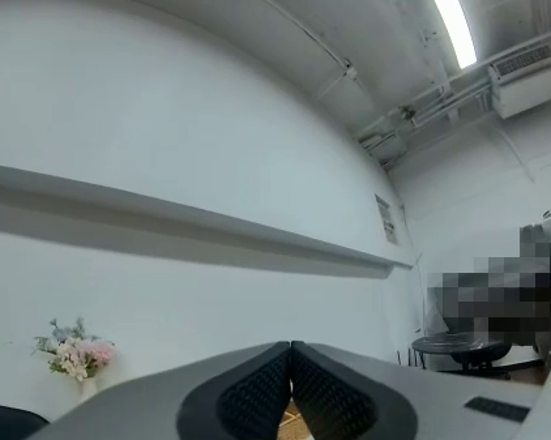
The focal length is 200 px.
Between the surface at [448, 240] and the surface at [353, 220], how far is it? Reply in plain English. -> The estimated distance from the surface at [448, 240] to the surface at [353, 220] is 66.8 in.
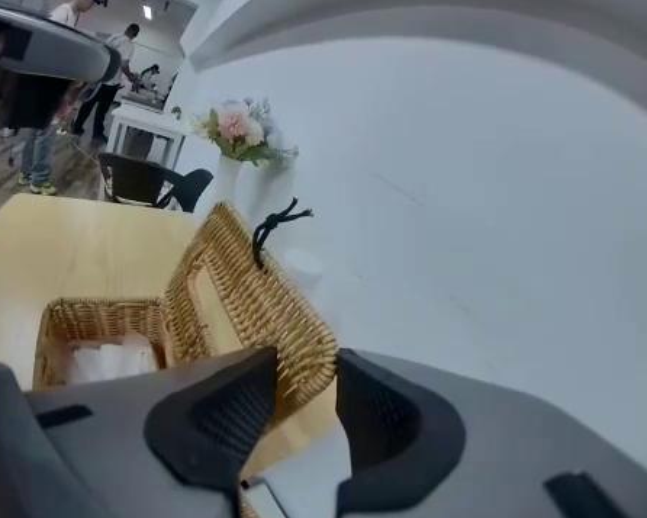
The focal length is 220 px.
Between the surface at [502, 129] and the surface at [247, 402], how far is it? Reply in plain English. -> The estimated distance from the surface at [502, 129] to the surface at [247, 402] is 14.8 in.
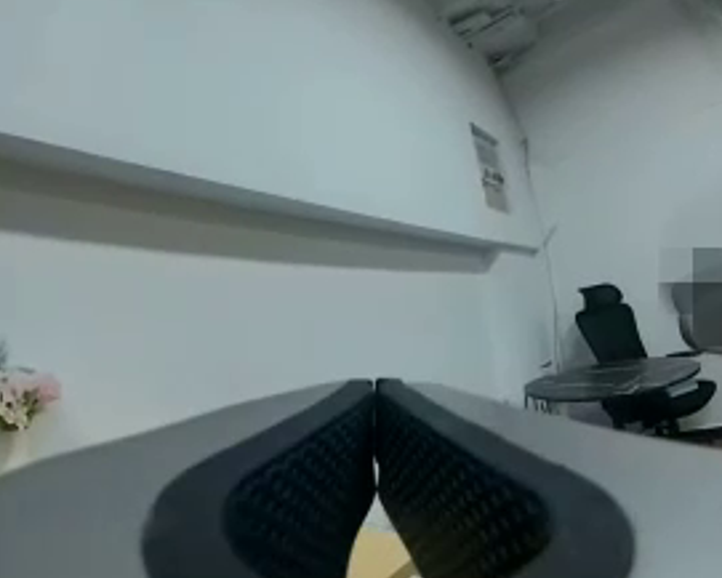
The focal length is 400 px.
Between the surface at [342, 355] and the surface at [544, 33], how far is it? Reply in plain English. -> The estimated distance from the surface at [342, 355] to the surface at [544, 33] is 124.7 in.
